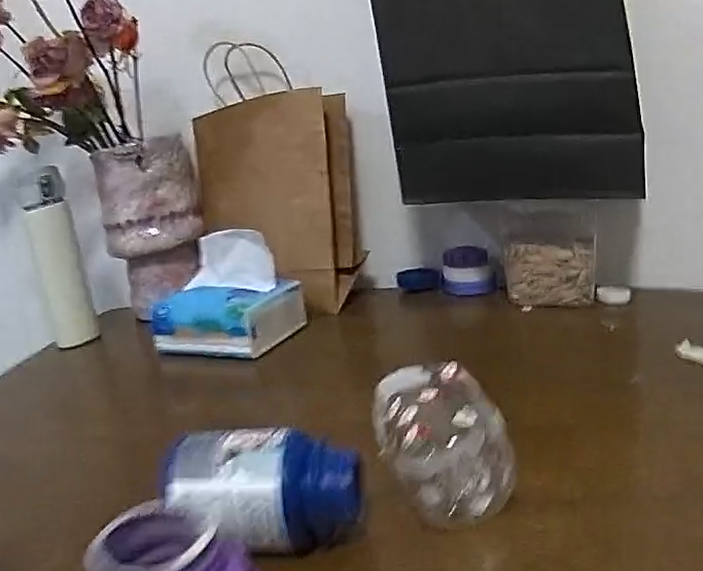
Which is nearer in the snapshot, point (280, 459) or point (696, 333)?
point (280, 459)

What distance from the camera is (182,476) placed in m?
0.300

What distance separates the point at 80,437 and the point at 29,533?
0.457ft

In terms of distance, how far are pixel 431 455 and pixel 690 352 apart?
328 millimetres

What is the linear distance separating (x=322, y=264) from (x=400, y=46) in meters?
0.261

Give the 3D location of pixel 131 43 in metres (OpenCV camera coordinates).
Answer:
(-0.217, -0.262, 0.598)

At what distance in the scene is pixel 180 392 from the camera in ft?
1.831

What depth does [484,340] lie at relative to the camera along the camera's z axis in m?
0.592

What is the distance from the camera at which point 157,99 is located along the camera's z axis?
82.7 centimetres

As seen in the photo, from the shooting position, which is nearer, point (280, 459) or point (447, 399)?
point (280, 459)

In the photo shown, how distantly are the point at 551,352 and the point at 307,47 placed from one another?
47.0cm

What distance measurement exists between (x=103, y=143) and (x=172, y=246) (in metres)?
0.166

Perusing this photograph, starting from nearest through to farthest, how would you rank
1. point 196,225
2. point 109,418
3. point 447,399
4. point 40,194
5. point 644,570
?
1. point 644,570
2. point 447,399
3. point 109,418
4. point 40,194
5. point 196,225

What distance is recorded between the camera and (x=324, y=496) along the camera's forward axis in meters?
0.292

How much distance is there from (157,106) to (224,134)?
13.7 centimetres

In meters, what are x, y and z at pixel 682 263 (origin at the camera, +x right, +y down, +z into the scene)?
(0.400, -0.047, 0.698)

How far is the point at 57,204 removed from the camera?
72.7 centimetres

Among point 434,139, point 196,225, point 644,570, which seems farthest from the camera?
point 196,225

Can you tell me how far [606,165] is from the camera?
0.572 m

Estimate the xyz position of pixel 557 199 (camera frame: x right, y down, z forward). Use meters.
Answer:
(0.201, -0.092, 0.601)

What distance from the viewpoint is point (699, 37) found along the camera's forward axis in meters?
0.613

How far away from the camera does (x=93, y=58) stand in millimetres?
669

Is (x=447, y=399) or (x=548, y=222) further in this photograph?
(x=548, y=222)
